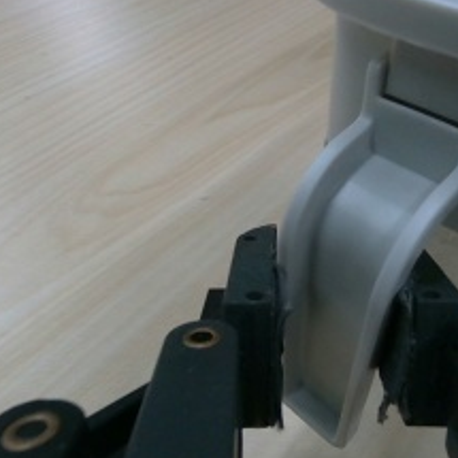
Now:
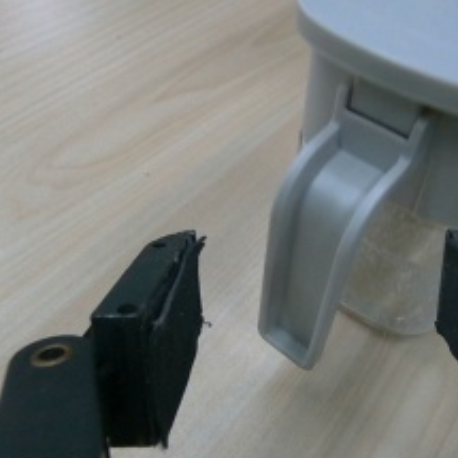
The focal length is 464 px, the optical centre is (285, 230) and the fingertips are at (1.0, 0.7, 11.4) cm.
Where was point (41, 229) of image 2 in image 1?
[89, 261]
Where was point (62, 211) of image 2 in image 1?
[112, 241]
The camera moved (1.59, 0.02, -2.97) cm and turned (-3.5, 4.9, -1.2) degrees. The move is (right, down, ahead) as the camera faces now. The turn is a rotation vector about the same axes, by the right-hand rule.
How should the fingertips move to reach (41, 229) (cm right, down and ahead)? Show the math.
In image 1: (89, 261)
Lens distortion: small
Corrected for the turn = (89, 261) rotated by (3.5, -4.9, 1.2) degrees = (40, 229)
Shift in x = 40 − 41 = -1 px, too small to triangulate
Depth ≈ 20.3 cm
Right of the camera = (x − centre x) × depth / focal length = (41 − 285) × 20.3 / 464 = -10.7 cm
Down from the camera = (y − centre y) × depth / focal length = (229 − 230) × 20.3 / 464 = 0.0 cm
From the fingertips = (right, down, depth) − fingertips = (-10.7, 0.0, 20.3) − (1.0, 0.7, 11.4) = (-11.7, -0.7, 8.9) cm
Would closing now pinch that exact spot? no
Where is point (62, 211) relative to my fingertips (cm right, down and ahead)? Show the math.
In image 1: (112, 241)
Lens distortion: small
Corrected for the turn = (112, 241) rotated by (3.5, -4.9, 1.2) degrees = (65, 208)
Shift in x = 65 − 62 = 3 px, too small to triangulate
Depth ≈ 21.0 cm
Right of the camera = (x − centre x) × depth / focal length = (62 − 285) × 21.0 / 464 = -10.1 cm
Down from the camera = (y − centre y) × depth / focal length = (211 − 230) × 21.0 / 464 = -0.9 cm
From the fingertips = (right, down, depth) − fingertips = (-10.1, -0.9, 21.0) − (1.0, 0.7, 11.4) = (-11.1, -1.6, 9.6) cm
Would closing now pinch that exact spot? no
